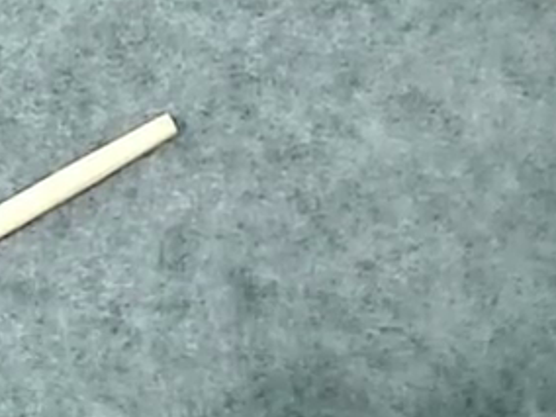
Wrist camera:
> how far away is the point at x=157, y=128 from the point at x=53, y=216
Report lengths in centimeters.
Around 2.6 centimeters
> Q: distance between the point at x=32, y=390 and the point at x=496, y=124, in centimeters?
Around 9.9 centimeters
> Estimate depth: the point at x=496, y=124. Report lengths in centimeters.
Around 17.0 centimeters
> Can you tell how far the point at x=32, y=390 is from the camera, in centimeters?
Around 16.0 centimeters
